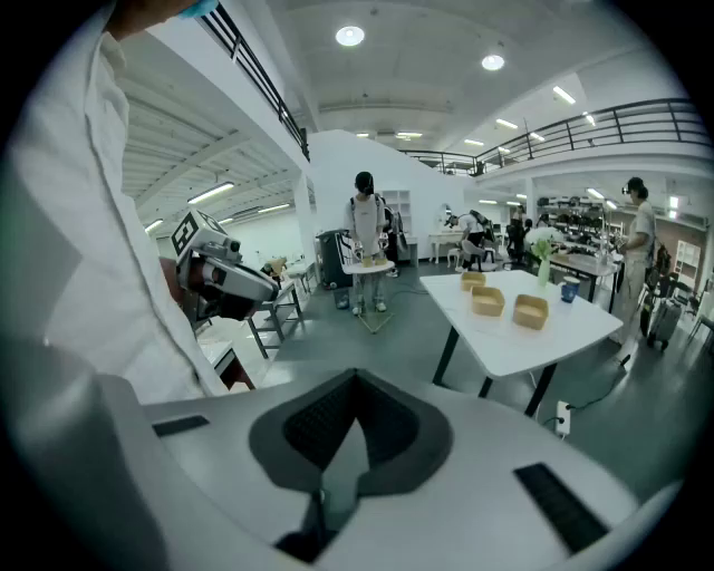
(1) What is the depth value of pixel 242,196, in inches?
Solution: 153.6 inches.
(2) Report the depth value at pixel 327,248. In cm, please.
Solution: 279.0 centimetres.
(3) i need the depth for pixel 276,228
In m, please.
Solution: 4.740 metres.
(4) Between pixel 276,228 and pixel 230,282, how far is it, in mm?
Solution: 5484 millimetres.
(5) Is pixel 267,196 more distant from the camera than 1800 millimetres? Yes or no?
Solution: Yes.
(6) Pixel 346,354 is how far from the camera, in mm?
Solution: 1496 millimetres.
